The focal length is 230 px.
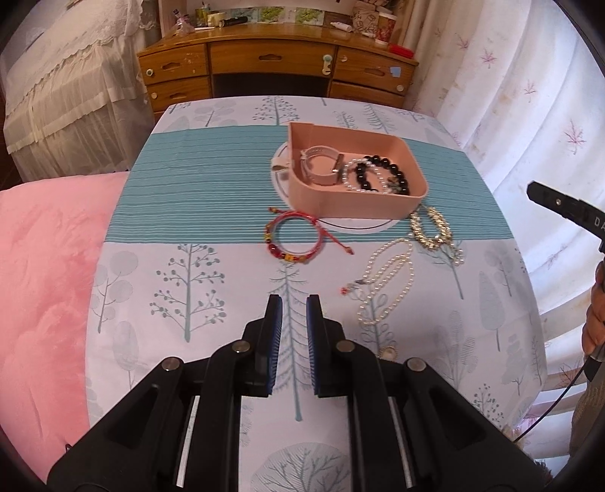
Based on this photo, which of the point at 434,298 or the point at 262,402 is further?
the point at 434,298

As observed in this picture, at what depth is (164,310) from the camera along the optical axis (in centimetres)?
20.0

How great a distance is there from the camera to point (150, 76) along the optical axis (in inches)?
26.69

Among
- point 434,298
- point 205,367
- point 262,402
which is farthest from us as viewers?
point 434,298

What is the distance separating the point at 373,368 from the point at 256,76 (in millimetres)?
1010

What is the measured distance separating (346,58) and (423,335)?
933 millimetres

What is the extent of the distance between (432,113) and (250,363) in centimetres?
92.4

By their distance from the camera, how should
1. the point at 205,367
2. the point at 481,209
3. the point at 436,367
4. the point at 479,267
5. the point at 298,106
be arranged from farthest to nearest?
the point at 298,106
the point at 481,209
the point at 479,267
the point at 436,367
the point at 205,367

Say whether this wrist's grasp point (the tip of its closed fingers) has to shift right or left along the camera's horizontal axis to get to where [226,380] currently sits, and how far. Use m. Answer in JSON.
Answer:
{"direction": "left", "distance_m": 0.022}

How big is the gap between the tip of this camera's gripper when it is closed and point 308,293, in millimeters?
98

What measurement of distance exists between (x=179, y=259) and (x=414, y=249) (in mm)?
277

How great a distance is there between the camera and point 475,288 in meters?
0.24

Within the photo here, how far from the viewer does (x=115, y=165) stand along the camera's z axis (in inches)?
38.83

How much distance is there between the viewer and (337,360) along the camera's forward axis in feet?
0.24

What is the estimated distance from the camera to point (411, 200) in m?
0.25

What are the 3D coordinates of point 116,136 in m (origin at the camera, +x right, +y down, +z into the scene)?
(-0.895, -0.503, 0.810)

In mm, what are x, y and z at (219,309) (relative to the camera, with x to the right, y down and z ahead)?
(-75, 69, 209)

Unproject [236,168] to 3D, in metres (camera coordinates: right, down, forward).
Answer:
(-0.083, -0.096, 0.305)

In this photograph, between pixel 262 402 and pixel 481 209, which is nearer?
pixel 262 402

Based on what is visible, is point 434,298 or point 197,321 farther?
point 434,298

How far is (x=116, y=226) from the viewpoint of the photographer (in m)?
0.24

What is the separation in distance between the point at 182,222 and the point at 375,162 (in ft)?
0.93

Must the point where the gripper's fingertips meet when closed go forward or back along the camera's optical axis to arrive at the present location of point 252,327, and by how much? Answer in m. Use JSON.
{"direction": "back", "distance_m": 0.036}

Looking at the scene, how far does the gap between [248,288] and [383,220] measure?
18.3 centimetres

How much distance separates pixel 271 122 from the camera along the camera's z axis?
372 mm

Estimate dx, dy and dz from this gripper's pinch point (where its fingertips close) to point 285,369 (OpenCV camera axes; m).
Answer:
(-0.010, 0.084, 0.056)

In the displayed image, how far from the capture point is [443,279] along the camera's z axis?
244 millimetres
